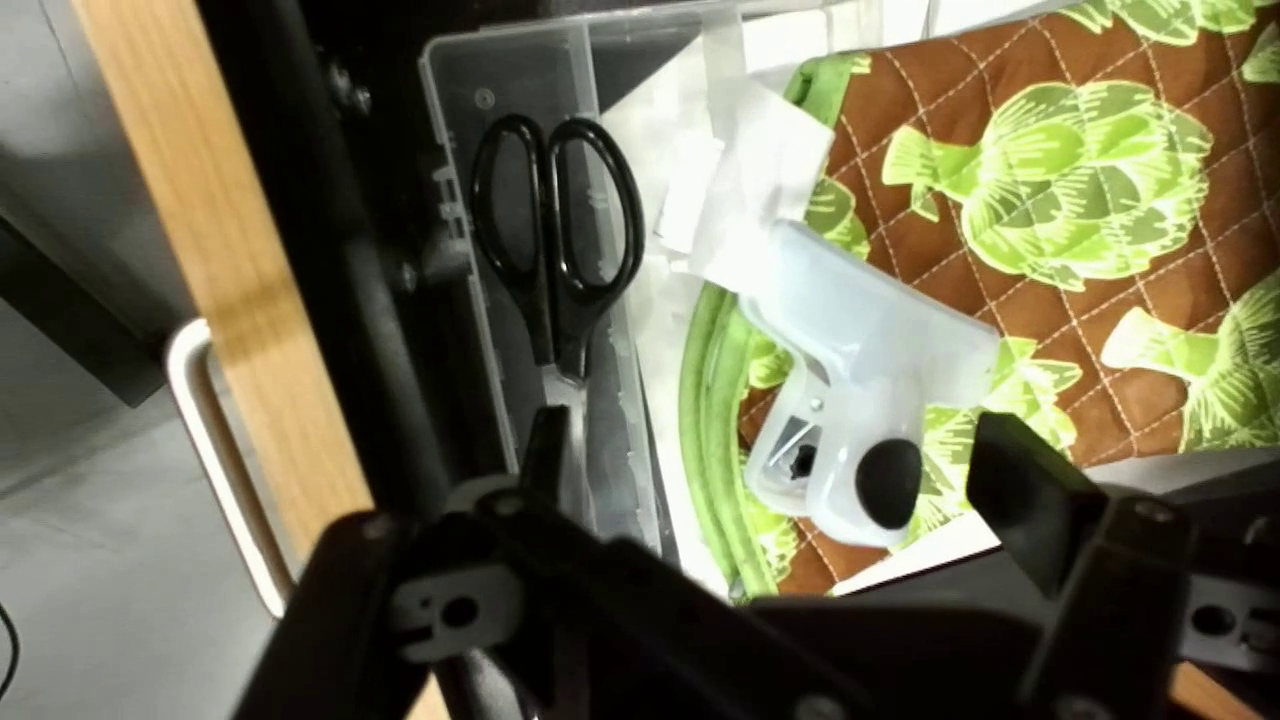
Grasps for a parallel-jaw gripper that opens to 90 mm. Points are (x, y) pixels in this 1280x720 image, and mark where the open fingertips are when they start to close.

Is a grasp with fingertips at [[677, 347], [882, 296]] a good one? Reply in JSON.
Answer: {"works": false, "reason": "finger_hits_object"}

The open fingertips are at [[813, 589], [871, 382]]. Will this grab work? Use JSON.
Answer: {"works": false, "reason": "slips"}

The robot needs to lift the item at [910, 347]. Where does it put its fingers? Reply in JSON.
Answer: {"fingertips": [[744, 518], [930, 457]]}

